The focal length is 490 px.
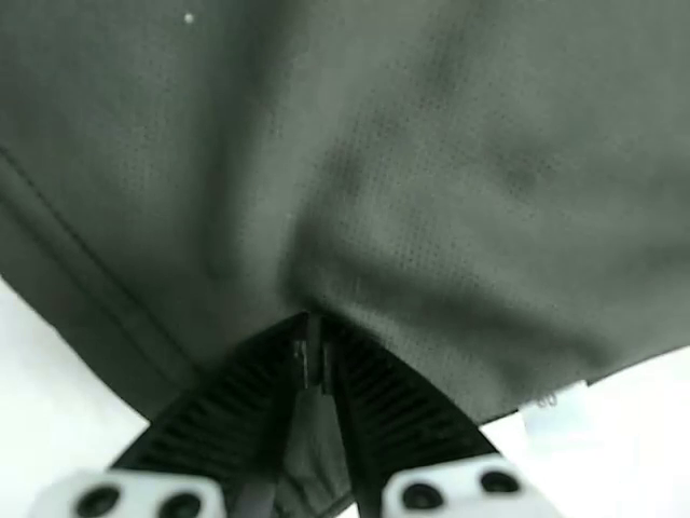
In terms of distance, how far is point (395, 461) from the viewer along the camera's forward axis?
8.1 cm

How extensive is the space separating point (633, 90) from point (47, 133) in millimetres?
138

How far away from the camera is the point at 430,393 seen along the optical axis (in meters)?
0.096

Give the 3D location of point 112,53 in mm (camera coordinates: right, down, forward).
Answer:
(-50, -44, 106)

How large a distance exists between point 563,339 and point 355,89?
0.277ft

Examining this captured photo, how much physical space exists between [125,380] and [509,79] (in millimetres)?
123

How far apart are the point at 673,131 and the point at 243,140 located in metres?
0.106

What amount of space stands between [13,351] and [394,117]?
0.113 meters

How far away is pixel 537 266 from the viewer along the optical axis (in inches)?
5.00

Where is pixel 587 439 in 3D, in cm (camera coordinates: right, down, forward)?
(7.0, 5.2, 14.1)

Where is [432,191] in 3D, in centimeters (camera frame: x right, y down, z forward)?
(2.2, -1.6, 11.9)

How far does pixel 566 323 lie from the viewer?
0.129 metres

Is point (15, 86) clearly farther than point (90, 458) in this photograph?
No

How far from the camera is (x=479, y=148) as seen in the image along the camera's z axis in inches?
4.66

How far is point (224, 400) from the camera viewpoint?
0.308ft

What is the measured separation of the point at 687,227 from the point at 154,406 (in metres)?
0.150

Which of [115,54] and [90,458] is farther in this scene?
[90,458]

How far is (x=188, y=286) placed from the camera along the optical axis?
12.5 centimetres

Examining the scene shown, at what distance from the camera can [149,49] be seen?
0.350 feet

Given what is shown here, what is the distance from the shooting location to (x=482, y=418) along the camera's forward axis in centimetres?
14.0
